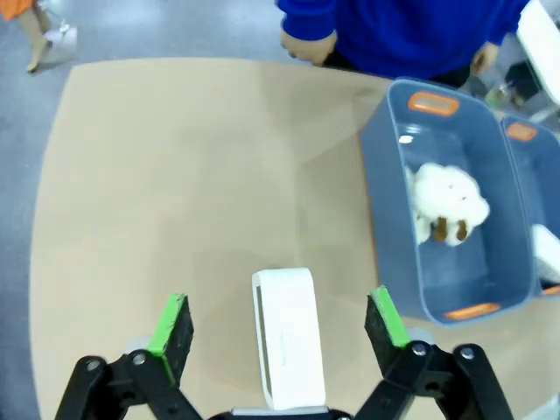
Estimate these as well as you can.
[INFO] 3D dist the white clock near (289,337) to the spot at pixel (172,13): 65.7 in.
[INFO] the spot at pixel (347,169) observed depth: 15.5 in.
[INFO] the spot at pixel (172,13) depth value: 53.0 in.
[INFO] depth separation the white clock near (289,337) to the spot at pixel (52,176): 2.3 in.
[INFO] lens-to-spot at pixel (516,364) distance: 14.8 in.
